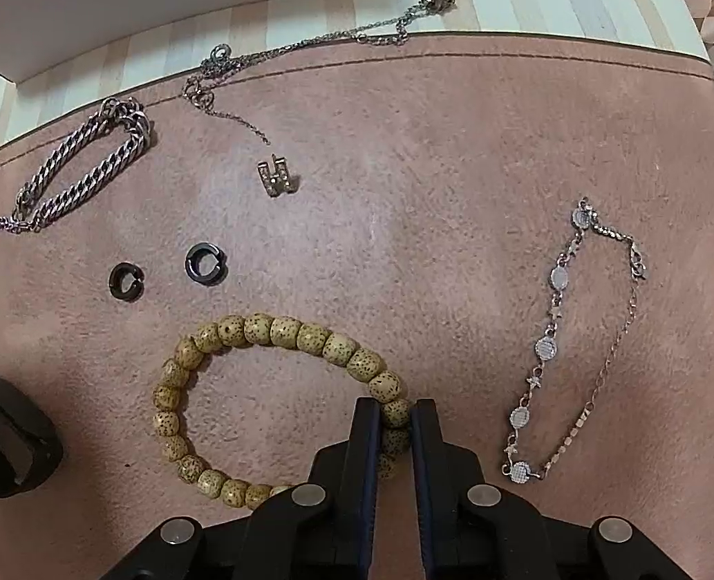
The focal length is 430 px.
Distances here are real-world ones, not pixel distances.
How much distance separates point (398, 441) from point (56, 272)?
14.5 centimetres

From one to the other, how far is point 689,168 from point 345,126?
13.5cm

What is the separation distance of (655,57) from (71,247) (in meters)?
0.255

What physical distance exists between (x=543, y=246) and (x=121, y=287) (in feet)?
0.480

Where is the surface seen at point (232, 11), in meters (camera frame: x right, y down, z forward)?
(-0.054, -0.115, 0.145)

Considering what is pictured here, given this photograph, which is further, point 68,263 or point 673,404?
point 68,263

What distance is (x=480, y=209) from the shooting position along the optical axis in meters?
0.131

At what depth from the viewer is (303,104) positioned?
0.453 feet

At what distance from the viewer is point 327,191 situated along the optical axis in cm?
13.5

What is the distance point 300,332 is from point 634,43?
0.592 feet

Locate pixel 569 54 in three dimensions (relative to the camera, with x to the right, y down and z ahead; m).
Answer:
(0.080, -0.094, 0.133)

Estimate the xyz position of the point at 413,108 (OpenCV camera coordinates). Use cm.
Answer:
(1.8, -6.2, 13.5)

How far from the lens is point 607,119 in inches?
5.12

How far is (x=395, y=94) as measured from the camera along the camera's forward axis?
13.6cm

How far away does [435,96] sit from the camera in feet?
0.443

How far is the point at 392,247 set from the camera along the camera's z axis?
0.132 meters

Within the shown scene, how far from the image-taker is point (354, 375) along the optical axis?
0.414ft

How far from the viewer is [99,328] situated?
13.7 centimetres

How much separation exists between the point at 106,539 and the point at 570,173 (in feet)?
0.745

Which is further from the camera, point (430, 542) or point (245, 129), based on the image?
point (245, 129)
